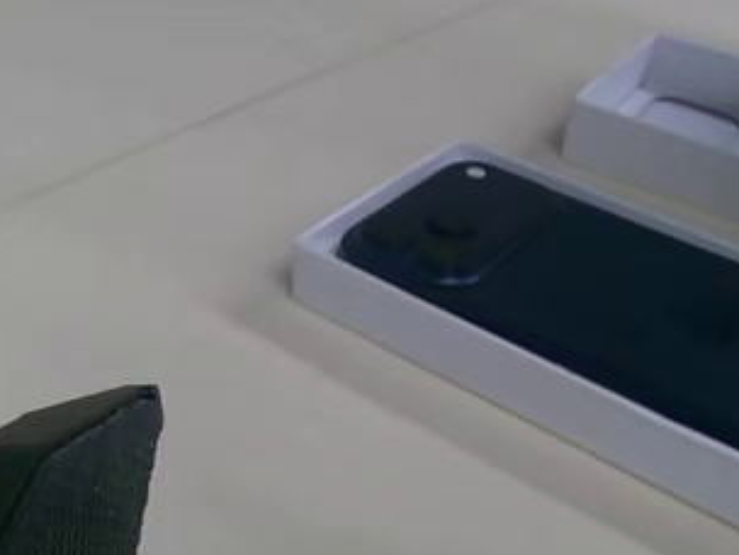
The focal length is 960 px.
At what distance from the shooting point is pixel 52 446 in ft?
0.249

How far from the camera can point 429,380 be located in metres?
0.252

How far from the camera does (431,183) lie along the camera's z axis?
294 mm

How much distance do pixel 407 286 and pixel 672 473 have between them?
8.2cm

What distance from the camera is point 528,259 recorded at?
26.4 cm

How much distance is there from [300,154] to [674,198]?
0.452ft

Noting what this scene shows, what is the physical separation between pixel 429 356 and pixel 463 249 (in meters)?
0.033

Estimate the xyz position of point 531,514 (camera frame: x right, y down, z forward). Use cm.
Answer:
(3.7, 5.4, 21.5)

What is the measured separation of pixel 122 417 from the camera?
0.301 feet

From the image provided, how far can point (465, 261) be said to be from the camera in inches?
10.26

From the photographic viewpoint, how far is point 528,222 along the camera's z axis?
28.0cm

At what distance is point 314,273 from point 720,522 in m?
0.123

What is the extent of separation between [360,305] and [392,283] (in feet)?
0.036

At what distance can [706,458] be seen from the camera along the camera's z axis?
0.209m

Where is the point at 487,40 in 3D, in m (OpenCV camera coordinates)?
(0.056, -0.112, 0.460)

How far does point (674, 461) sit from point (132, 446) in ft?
0.509

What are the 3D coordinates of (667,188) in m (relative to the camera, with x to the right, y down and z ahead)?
(0.109, -0.032, 0.351)

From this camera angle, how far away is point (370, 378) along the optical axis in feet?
0.827
